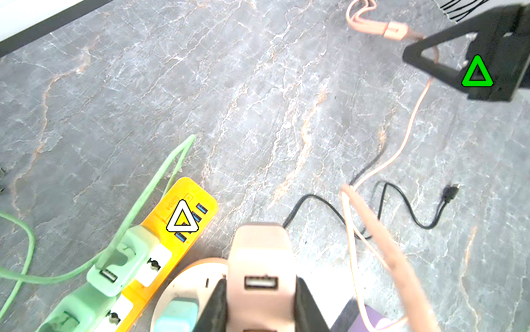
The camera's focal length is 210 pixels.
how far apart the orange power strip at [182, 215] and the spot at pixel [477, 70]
Around 0.306 m.
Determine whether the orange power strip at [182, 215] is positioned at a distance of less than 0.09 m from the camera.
No.
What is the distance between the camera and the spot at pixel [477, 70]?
Around 0.200 m.
